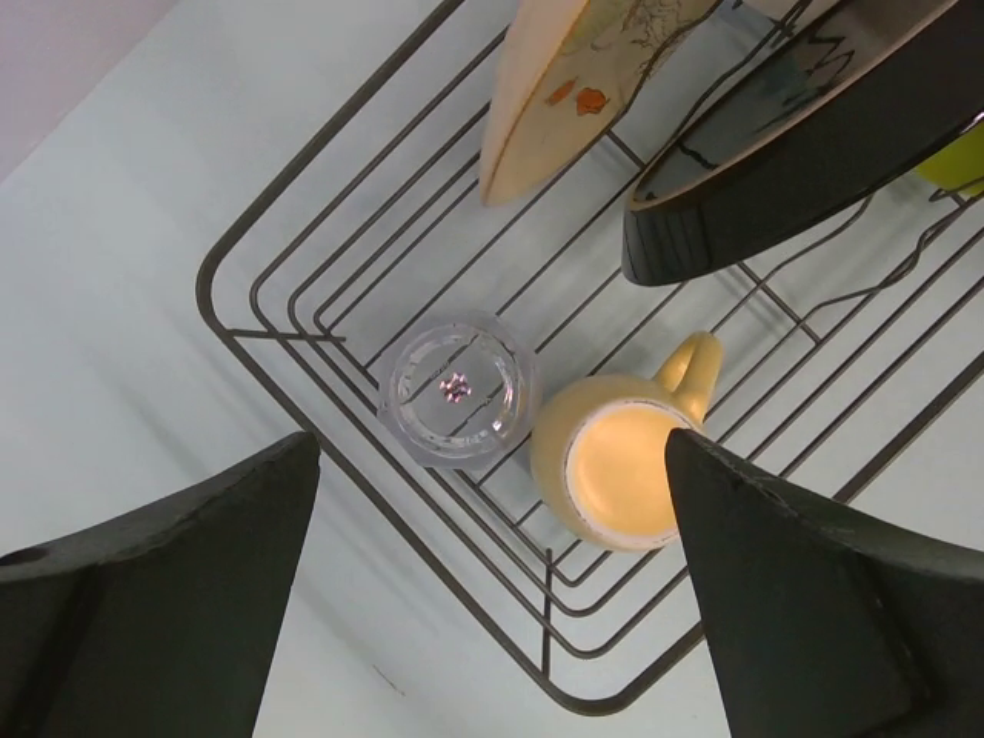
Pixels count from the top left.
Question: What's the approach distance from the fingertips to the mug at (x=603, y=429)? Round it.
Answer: 4cm.

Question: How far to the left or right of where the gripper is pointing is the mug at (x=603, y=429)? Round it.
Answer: 4cm to the right.

